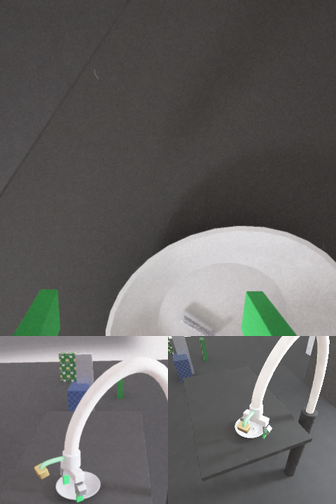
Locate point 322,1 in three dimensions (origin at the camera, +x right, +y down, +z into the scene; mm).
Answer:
(85, -94, 164)

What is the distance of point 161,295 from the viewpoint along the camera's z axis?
0.605 ft

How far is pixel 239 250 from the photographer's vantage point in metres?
0.178

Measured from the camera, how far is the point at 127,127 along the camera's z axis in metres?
0.163

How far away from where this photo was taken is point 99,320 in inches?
7.44

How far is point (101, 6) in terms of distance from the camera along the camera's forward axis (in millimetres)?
758

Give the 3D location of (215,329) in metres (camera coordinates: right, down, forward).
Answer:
(0.033, 0.115, 0.197)

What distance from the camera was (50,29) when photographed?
75.1cm

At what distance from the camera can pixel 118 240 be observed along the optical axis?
17.8 cm

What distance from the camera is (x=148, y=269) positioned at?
0.529 feet

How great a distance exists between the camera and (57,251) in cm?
17.4

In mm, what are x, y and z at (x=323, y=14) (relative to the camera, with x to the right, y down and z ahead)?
(87, -87, 165)
